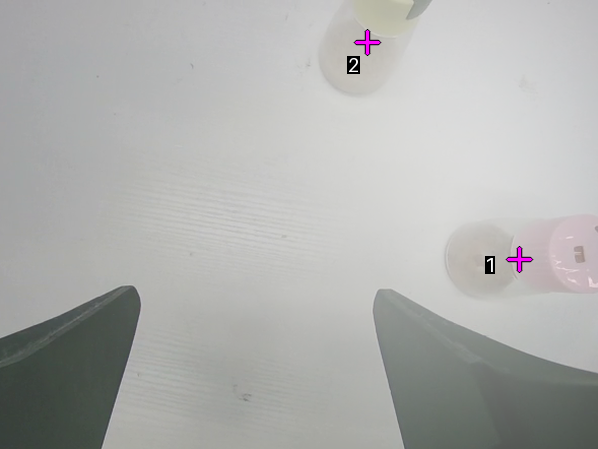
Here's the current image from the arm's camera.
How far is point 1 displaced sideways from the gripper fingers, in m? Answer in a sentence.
The arm's lateral step to align the jaws with point 1 is 0.161 m to the right.

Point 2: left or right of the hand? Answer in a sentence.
Aligning the TCP with point 2 requires a shift to the right.

